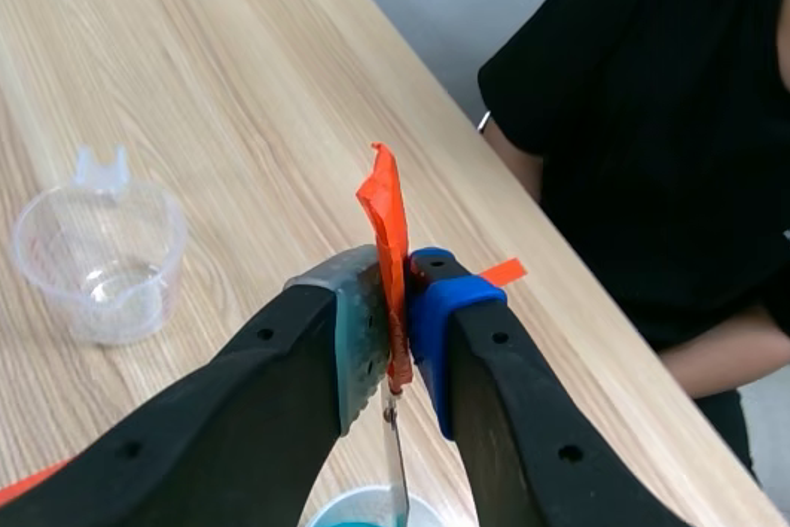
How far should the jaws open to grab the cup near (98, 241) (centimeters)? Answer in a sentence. The physical width of the cup near (98, 241) comes out to 10.6 centimeters.
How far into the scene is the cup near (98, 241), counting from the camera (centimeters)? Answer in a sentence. From the look of it, the cup near (98, 241) is 43.4 centimeters from the camera.
